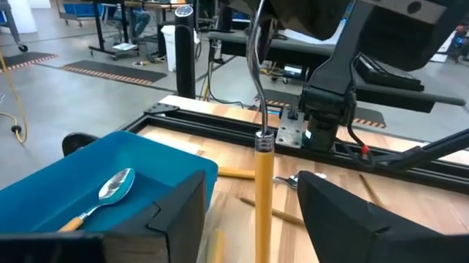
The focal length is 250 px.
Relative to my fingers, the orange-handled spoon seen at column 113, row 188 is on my left.
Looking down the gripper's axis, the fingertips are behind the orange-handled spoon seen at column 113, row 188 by 20.4cm.
